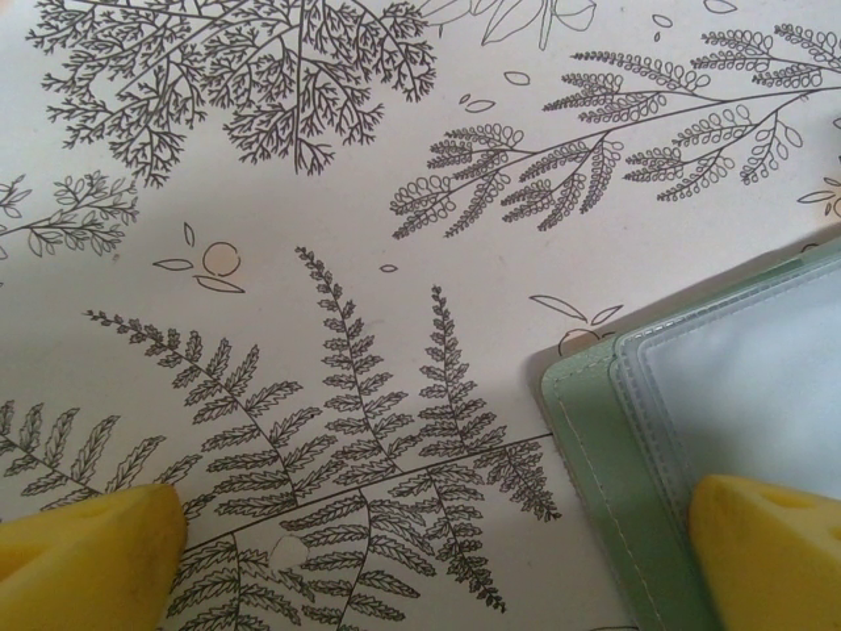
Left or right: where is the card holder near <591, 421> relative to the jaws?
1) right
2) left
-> 1
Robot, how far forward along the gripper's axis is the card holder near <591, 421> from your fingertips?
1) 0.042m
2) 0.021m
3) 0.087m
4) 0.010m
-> 4
